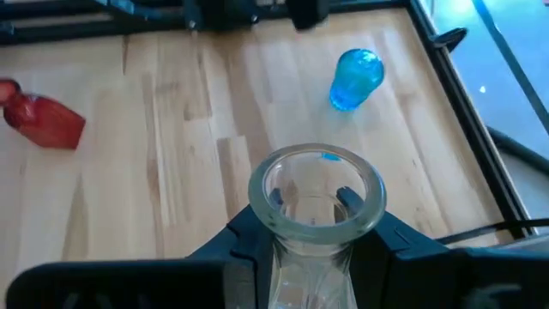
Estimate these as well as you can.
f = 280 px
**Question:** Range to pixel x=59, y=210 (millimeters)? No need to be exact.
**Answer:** About 369 millimeters.

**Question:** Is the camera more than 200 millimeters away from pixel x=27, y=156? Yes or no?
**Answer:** Yes.

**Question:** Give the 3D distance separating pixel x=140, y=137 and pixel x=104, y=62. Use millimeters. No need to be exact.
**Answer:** About 154 millimeters.

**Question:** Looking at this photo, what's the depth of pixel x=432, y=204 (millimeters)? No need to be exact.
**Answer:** About 420 millimeters.

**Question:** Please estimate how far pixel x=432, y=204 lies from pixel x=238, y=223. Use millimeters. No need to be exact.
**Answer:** About 425 millimeters.

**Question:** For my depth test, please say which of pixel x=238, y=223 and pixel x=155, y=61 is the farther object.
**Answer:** Pixel x=155, y=61.

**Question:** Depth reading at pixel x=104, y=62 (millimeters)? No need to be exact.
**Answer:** About 452 millimeters.

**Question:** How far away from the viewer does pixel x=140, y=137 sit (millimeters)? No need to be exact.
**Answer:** About 414 millimeters.

